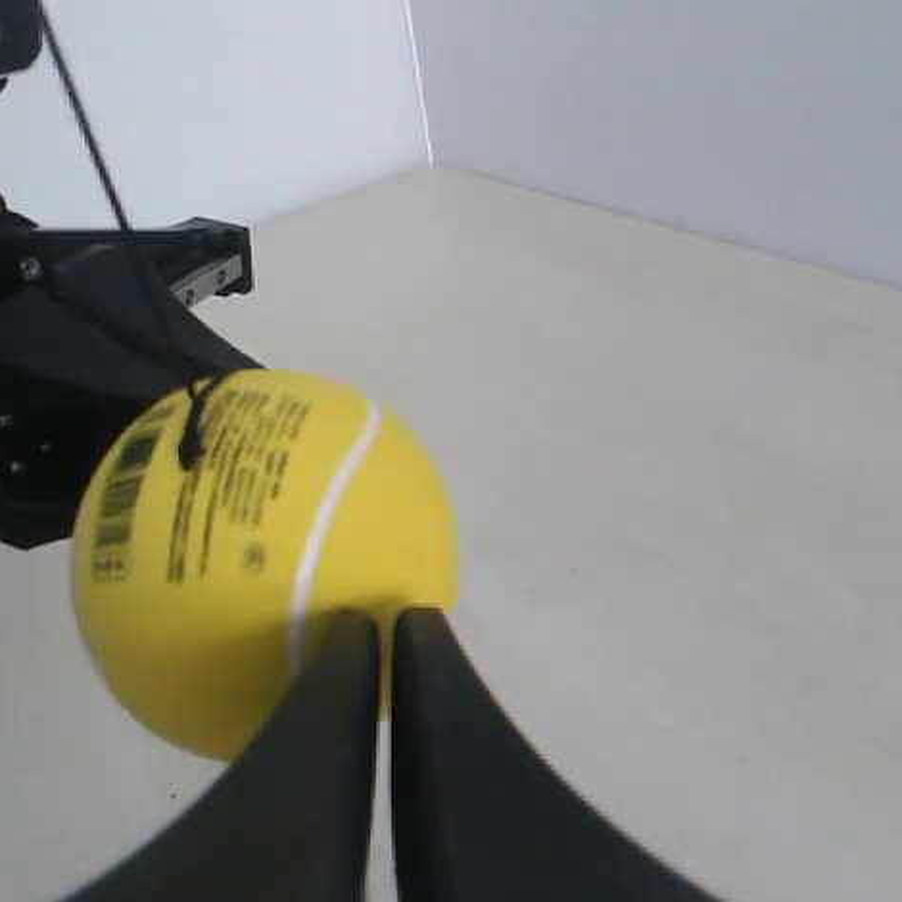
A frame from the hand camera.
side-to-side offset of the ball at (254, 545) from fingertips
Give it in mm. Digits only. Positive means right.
-16

